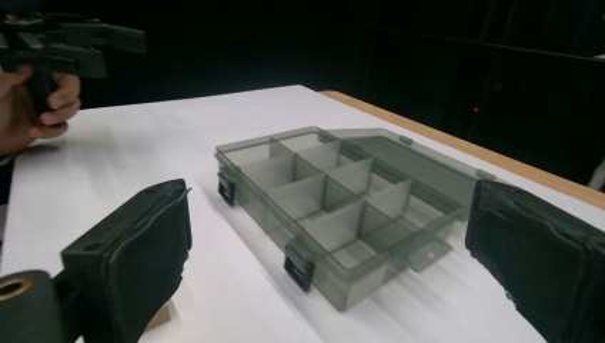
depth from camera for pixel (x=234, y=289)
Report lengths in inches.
8.5
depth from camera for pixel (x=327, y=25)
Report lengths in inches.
45.2
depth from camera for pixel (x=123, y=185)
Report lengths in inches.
12.5
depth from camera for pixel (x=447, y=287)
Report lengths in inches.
9.0
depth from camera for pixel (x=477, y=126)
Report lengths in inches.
56.0
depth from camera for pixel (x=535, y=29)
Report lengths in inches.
57.0
